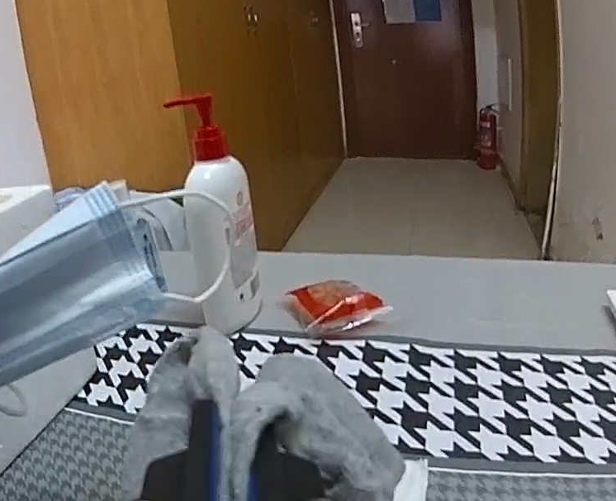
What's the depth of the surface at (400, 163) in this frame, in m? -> About 3.70 meters.
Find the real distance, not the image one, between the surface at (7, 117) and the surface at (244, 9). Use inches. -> About 40 inches.
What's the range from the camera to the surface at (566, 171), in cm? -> About 178 centimeters.
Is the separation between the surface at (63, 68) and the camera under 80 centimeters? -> No.
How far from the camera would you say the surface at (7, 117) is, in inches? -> About 56 inches.
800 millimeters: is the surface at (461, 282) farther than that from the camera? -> No.
